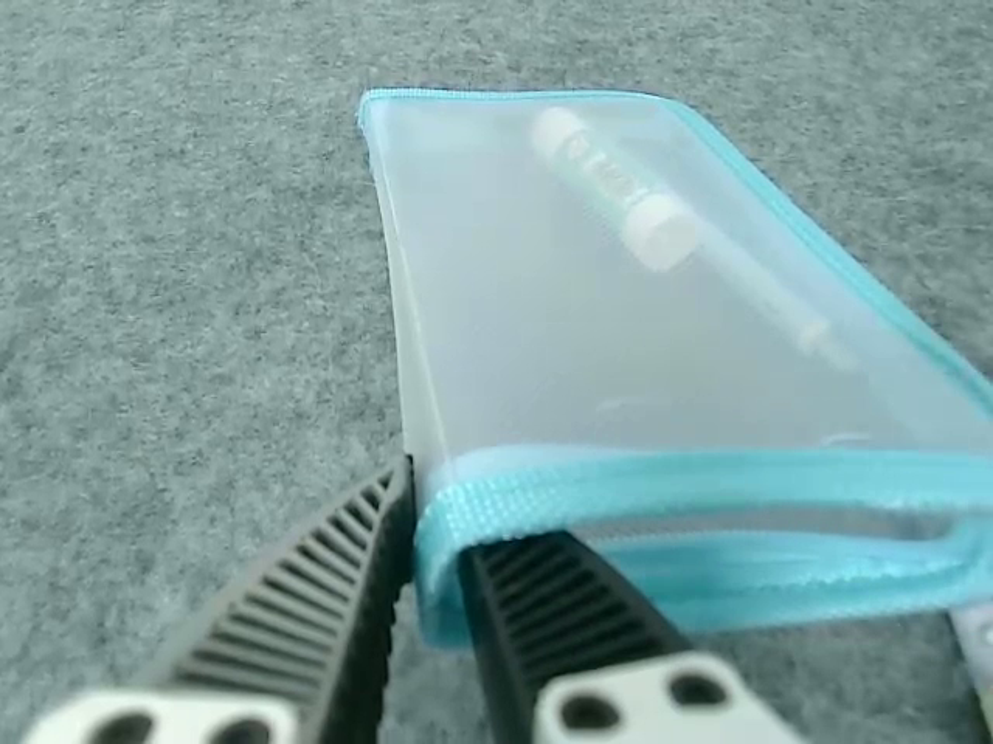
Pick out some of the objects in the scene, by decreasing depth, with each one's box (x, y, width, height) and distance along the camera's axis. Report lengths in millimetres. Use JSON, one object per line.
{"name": "white glue stick", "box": [532, 107, 324, 263], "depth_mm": 227}
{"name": "white plastic object", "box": [950, 601, 43, 131], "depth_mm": 178}
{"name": "white plastic object", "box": [534, 651, 268, 93], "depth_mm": 76}

